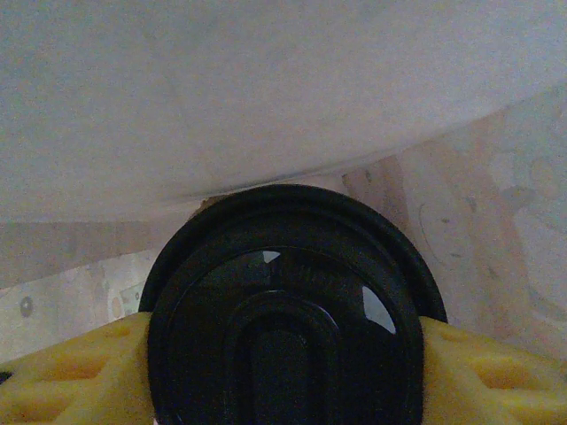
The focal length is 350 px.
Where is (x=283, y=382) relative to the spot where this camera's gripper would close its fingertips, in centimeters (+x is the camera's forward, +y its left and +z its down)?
(-1.7, 0.1, 0.4)

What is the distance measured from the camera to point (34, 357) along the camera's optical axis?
7.0 cm

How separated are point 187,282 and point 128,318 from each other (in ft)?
0.074

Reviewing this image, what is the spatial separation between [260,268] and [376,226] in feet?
0.107

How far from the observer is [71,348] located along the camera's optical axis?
7.4cm

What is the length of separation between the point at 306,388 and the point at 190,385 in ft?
0.086

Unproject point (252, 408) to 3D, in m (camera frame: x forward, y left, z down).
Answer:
(0.077, 0.007, 0.044)

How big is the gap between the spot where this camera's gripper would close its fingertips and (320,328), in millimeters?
20

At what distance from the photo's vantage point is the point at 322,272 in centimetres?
7.8

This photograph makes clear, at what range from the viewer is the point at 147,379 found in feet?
0.276

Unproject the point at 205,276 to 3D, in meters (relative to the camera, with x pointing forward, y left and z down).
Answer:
(0.079, 0.017, 0.015)

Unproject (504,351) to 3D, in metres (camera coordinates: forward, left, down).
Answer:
(0.072, -0.047, 0.029)

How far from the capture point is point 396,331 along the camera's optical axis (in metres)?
0.077

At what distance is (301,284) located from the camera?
7.8cm

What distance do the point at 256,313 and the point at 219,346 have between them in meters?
0.011

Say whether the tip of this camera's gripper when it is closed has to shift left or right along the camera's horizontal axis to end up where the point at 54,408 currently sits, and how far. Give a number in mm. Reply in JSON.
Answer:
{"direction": "left", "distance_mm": 39}

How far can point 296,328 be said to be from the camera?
3.02 inches

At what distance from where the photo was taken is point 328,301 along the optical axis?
0.078 meters

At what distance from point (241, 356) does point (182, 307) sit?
0.017 metres
